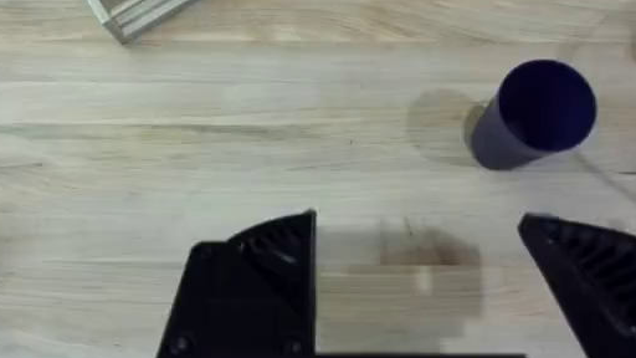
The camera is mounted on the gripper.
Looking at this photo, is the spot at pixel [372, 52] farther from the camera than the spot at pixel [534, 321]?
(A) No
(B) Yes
B

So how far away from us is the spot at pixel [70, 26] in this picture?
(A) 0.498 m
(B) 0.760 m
A

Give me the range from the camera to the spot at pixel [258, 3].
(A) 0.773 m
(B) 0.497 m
B

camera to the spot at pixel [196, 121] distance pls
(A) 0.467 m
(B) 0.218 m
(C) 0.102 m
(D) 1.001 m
A

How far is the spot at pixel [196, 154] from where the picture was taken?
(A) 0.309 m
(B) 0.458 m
B

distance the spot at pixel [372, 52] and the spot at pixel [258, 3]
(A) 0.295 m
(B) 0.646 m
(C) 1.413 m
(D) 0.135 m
D

